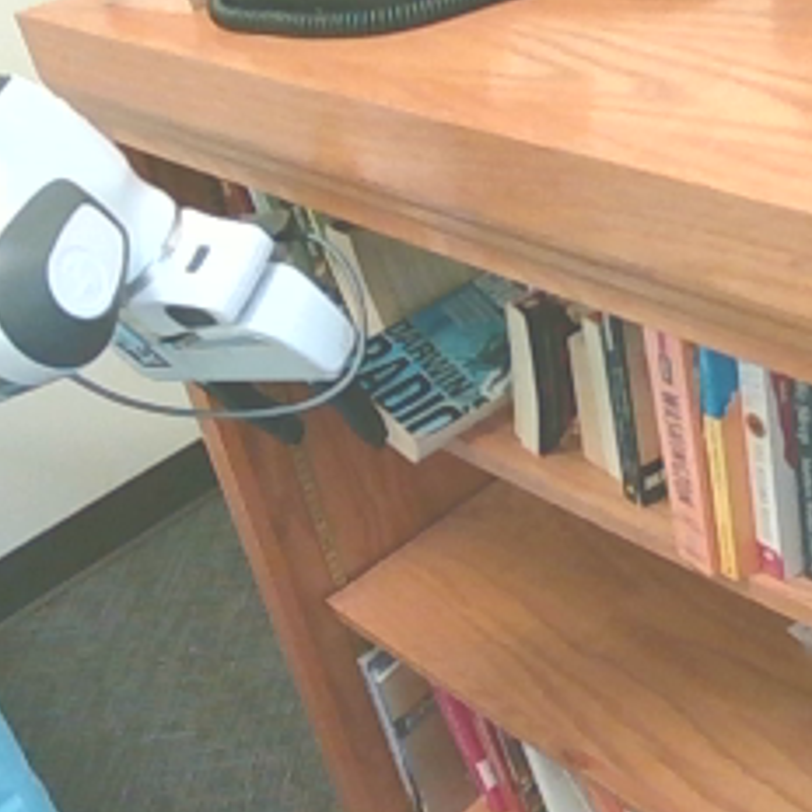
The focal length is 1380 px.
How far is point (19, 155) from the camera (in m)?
0.749
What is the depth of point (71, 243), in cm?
73.9
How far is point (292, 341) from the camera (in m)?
0.836
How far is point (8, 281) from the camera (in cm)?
71.0
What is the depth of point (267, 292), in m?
0.835
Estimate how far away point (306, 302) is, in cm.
84.6
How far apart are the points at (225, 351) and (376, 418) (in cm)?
11.9
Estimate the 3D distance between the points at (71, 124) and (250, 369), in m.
0.196
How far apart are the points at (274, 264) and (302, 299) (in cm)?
2.7
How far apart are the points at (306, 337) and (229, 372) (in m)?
0.103
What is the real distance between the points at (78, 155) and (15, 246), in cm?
8.5
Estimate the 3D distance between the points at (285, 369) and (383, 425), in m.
0.106
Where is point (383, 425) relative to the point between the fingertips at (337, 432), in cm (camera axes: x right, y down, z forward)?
3.8, -0.6, -3.2
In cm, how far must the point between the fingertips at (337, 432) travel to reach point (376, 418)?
5.3
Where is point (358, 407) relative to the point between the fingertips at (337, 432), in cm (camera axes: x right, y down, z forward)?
2.5, -1.9, -5.8
